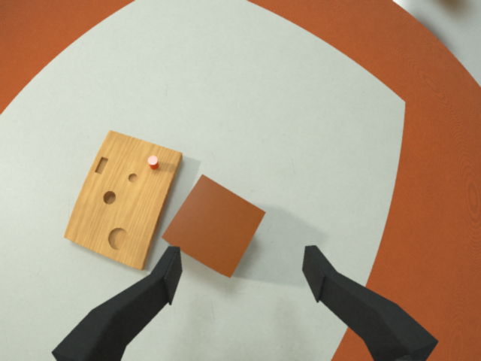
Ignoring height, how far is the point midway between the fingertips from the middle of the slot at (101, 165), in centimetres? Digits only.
15
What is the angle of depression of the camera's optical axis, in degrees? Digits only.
68
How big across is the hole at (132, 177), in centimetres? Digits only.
1
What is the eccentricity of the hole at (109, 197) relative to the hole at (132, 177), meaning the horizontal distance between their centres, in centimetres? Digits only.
3
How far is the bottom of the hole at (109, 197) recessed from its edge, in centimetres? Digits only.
1
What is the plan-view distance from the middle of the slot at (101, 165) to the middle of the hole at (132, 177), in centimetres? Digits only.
4
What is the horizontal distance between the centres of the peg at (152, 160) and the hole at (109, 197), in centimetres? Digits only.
6
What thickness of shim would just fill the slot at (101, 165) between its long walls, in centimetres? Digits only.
1
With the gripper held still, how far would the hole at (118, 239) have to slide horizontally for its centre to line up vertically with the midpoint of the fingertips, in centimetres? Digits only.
10
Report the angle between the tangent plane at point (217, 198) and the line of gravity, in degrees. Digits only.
90
